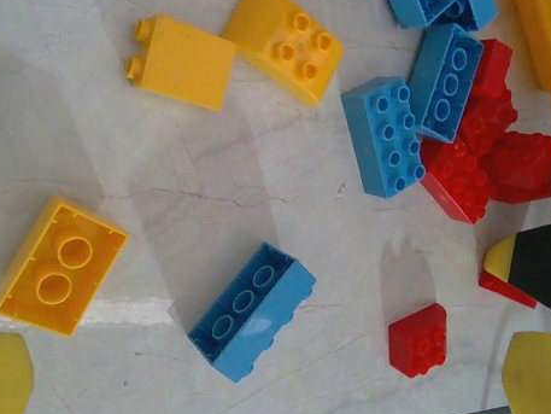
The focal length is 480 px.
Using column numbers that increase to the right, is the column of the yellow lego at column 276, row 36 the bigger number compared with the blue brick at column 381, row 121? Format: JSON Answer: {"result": "no"}
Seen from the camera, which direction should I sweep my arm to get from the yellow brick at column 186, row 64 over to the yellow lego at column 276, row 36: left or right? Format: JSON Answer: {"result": "right"}
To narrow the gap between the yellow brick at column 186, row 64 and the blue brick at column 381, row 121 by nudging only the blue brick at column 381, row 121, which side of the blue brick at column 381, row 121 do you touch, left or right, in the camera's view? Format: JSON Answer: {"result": "right"}
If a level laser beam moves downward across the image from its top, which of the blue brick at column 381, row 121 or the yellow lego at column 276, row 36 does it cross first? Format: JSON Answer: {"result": "the yellow lego"}
